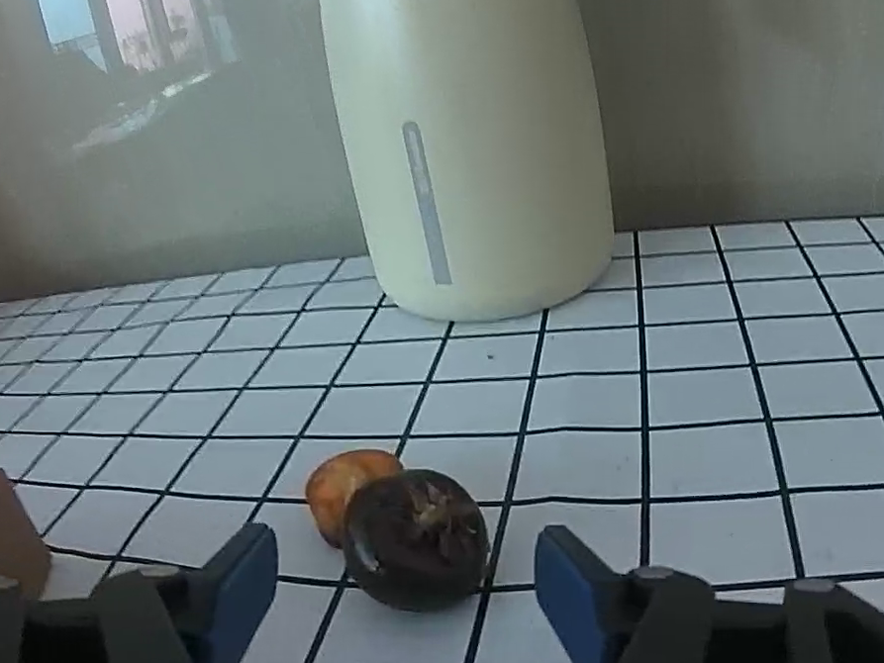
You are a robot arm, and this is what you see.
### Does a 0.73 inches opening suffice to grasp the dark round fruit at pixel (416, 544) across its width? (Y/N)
N

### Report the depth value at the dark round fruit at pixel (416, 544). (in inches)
7.8 inches

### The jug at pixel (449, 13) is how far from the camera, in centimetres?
29.3 centimetres

